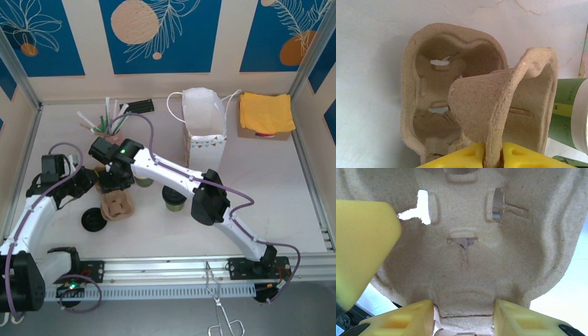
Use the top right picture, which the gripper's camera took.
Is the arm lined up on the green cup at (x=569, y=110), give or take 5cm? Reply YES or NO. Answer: NO
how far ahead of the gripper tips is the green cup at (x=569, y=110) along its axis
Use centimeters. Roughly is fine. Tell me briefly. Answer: 9cm forward.
